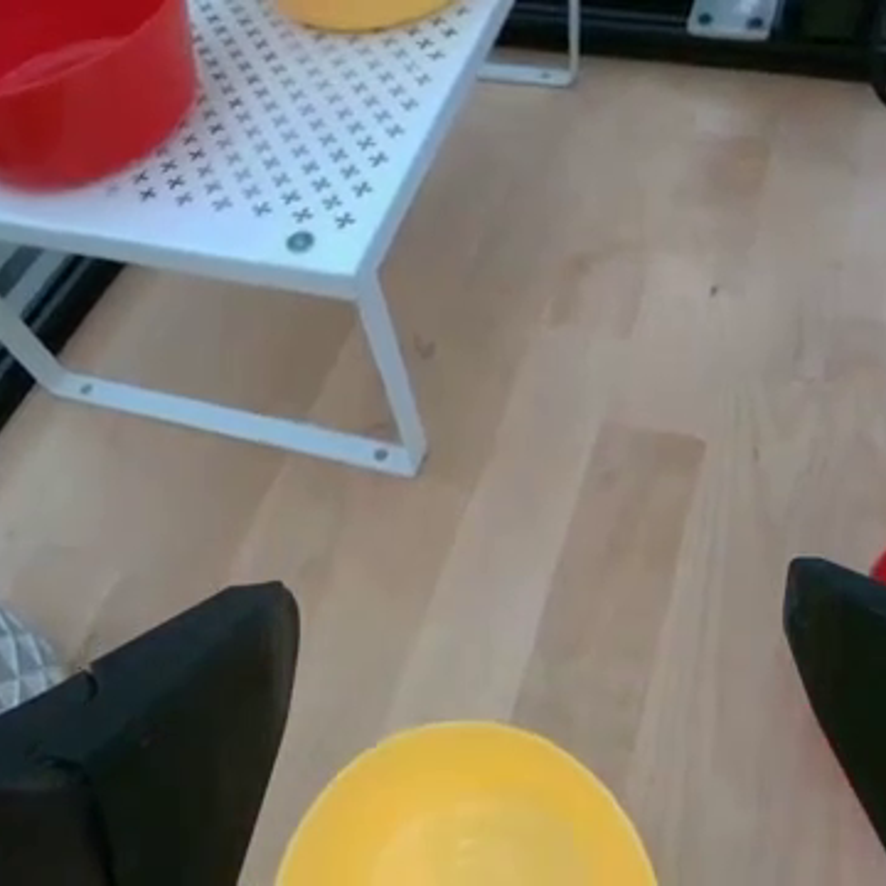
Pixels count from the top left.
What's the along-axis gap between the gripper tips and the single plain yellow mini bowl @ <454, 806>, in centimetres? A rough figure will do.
about 13 centimetres
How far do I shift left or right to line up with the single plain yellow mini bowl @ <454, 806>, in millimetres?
left by 13 millimetres
